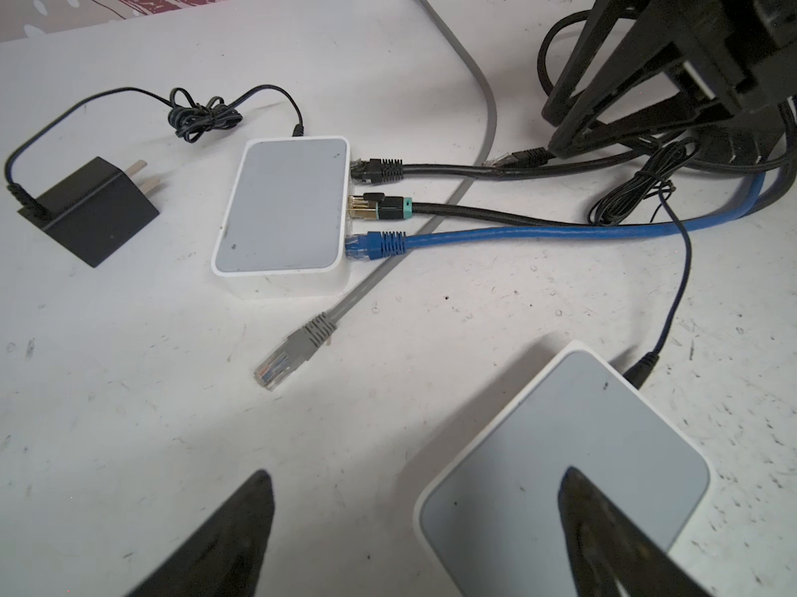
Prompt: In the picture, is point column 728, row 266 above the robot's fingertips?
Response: Yes.

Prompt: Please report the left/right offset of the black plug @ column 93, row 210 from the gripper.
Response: My estimate is 17.7 cm to the left.

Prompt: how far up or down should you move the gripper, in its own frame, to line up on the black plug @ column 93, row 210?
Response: Move the gripper 4.1 cm up.

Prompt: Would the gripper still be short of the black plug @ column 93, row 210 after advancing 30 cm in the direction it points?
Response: No

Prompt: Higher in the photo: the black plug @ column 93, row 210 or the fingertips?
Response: In the photo, the black plug @ column 93, row 210 appears higher than the fingertips.

